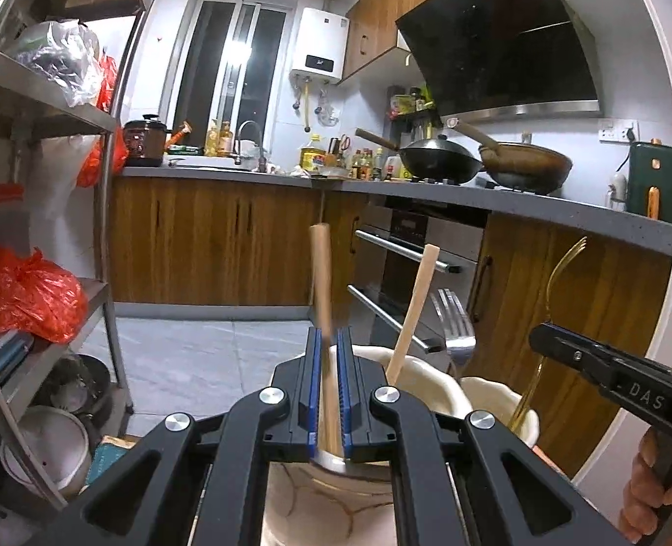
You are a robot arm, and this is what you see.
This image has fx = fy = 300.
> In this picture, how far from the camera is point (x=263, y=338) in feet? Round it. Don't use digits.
Five feet
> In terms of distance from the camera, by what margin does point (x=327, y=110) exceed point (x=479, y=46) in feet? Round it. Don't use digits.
Three feet
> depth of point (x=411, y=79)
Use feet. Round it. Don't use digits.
Five feet
